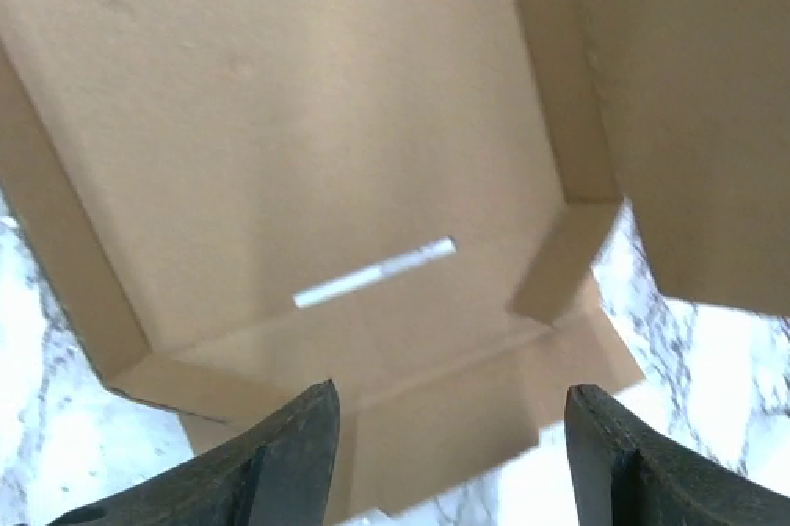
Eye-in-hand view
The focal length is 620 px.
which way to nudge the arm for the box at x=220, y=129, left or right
Left, no doubt.
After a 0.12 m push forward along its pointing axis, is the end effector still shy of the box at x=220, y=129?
No
